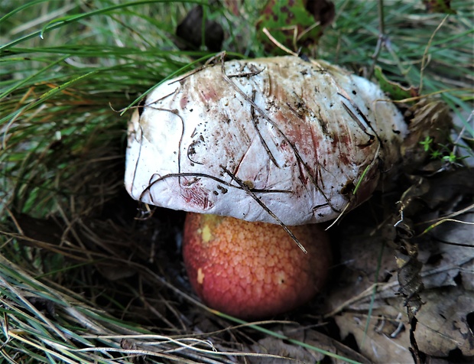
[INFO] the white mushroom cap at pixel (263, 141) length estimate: 10.9 centimeters
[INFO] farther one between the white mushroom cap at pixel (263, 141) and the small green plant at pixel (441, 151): the small green plant
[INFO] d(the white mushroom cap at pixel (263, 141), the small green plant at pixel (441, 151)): 9.0 centimeters
